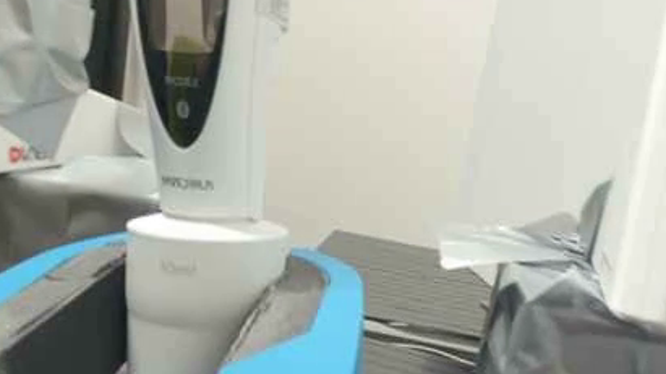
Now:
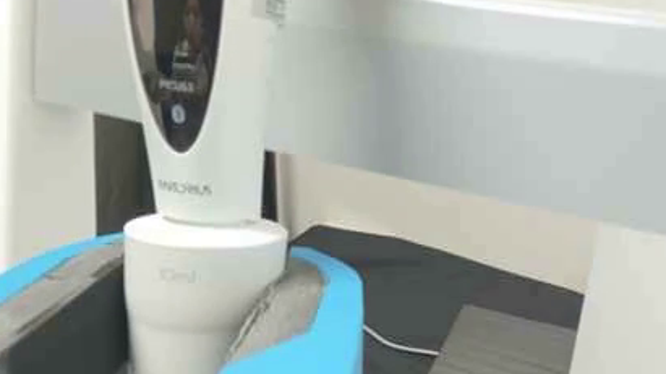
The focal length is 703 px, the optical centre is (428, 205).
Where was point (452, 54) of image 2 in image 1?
out of view
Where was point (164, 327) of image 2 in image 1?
moved
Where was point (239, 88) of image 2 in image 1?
moved
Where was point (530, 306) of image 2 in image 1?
hidden
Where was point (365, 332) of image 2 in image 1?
hidden
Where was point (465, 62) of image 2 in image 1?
out of view
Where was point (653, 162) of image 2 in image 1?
out of view
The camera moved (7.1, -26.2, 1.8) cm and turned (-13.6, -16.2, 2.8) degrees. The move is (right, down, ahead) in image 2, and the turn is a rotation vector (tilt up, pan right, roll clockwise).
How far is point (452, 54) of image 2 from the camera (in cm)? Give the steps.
Match in image 1: out of view, so can't triangulate
Depth by eye ≈ 18.7 cm
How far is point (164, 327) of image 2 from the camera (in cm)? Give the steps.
Match in image 1: it moved, so can't triangulate
Depth by eye ≈ 11.3 cm
